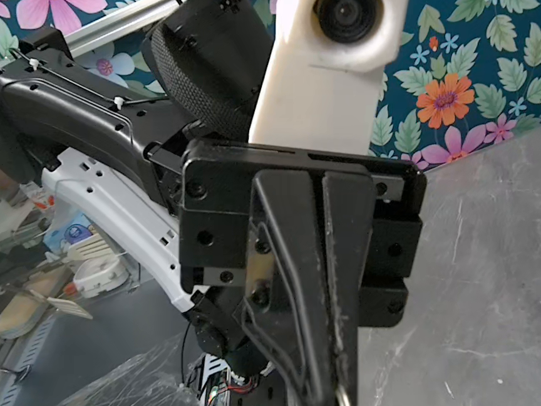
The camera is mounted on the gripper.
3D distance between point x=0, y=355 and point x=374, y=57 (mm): 918
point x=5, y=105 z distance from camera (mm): 365
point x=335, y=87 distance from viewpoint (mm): 156
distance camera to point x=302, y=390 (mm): 117
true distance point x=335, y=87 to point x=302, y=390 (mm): 98
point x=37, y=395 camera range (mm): 708
